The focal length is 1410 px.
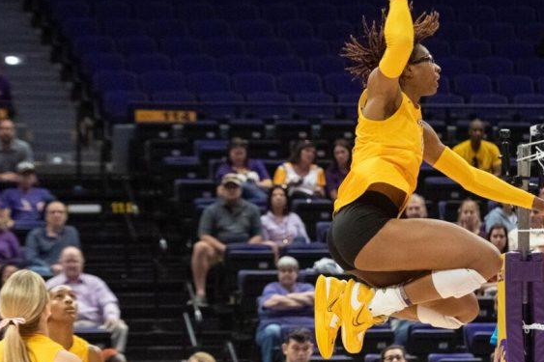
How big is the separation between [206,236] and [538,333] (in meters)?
5.17

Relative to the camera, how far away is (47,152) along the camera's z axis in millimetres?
17641

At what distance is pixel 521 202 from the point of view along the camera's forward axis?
7.17 metres

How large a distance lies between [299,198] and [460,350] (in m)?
2.66

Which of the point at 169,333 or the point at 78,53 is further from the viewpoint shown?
the point at 78,53

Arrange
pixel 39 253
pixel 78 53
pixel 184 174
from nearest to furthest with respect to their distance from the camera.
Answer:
pixel 39 253, pixel 184 174, pixel 78 53

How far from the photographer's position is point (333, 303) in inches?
270

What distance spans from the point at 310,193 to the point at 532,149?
5517 mm

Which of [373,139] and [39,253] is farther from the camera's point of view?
[39,253]

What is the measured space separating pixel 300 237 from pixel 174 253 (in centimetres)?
205

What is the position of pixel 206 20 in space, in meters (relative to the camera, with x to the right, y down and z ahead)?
(-0.89, -2.19, 19.47)

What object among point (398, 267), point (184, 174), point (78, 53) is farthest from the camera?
point (78, 53)

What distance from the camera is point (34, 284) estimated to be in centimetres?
593

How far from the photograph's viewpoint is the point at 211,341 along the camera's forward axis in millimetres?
13208

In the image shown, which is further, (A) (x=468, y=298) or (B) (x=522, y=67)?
(B) (x=522, y=67)

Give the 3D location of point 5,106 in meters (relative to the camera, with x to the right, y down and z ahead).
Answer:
(-2.97, -0.83, 16.09)

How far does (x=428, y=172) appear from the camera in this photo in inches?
605

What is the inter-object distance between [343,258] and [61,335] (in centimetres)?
189

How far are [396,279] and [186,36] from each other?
502 inches

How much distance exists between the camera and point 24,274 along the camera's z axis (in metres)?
5.99

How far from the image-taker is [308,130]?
53.5 feet

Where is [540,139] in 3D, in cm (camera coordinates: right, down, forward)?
(173, -27, 902)

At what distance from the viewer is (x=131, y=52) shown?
1831 centimetres
